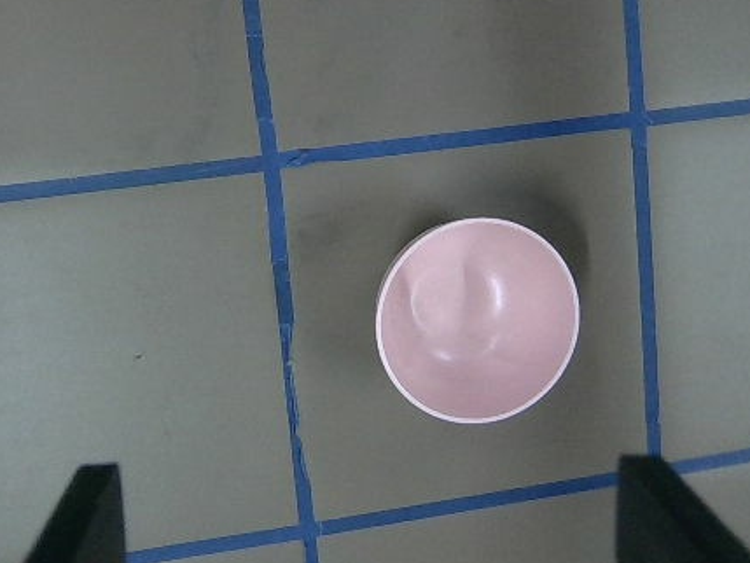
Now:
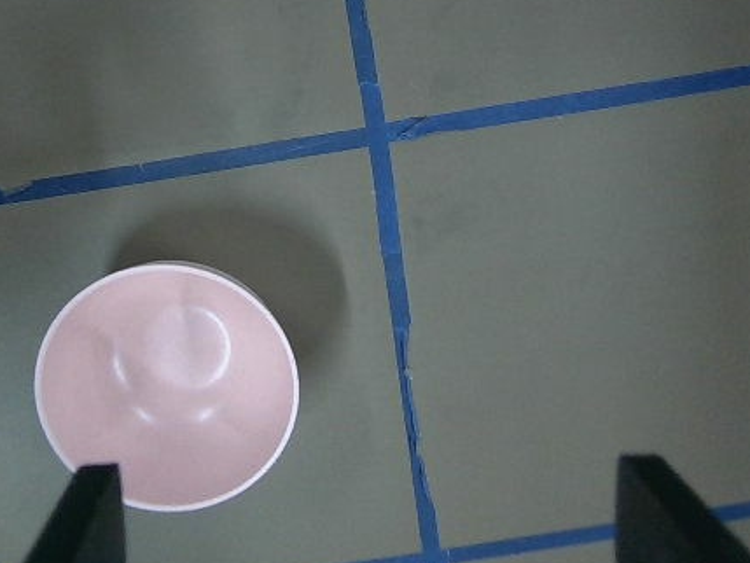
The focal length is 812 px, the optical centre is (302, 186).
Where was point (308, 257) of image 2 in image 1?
[210, 263]
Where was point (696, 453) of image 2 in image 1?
[525, 437]
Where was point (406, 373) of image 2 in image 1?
[289, 364]
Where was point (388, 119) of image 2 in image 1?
[280, 149]
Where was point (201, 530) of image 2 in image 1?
hidden
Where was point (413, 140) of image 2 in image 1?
[299, 167]
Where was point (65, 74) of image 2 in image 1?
[11, 99]
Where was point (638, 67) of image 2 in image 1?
[478, 117]
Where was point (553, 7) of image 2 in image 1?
[412, 67]
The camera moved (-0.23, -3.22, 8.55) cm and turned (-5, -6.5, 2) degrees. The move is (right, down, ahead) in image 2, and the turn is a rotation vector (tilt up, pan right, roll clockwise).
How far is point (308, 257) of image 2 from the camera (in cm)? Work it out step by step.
Same point in image 1: (210, 263)
Lens distortion: small
Without the rotation = (210, 263) rotated by (5, 6.5, -2) degrees = (304, 193)
Shift in y = 193 - 257 = -64 px
Pixels from centre = 193 - 186 = 7 px
Depth = (focal length · move down - pixels from centre · move ahead) / shift = (812 · (-3.22) - 7 · 8.55) / (-64) = (-2614.64 - 59.85) / (-64) = -2674.49 / (-64) = 41.8 cm
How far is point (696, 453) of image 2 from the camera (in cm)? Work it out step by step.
Same point in image 1: (525, 437)
Lens distortion: small
Without the rotation = (525, 437) rotated by (5, 6.5, -2) degrees = (629, 360)
Shift in y = 360 - 453 = -93 px
Pixels from centre = 360 - 186 = 174 px
Depth = (focal length · move down - pixels from centre · move ahead) / shift = (812 · (-3.22) - 174 · 8.55) / (-93) = (-2614.64 - 1487.7) / (-93) = -4102.34 / (-93) = 44.1 cm
